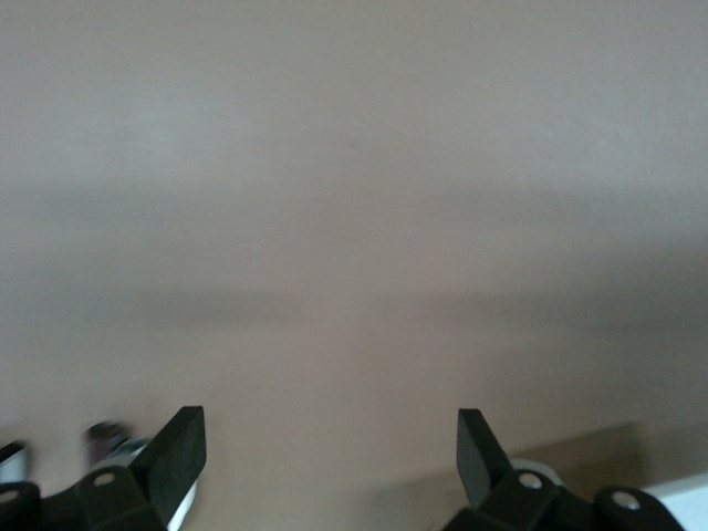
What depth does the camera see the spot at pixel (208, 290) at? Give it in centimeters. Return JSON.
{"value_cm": 38.4}
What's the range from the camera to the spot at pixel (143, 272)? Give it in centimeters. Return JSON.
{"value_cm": 38.2}
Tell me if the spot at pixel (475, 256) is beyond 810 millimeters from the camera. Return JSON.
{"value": false}
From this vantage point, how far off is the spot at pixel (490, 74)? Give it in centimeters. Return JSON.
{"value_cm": 33.6}
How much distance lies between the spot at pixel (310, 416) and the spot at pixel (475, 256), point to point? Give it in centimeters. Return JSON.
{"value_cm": 21.5}
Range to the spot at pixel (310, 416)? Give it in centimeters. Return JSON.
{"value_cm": 41.0}
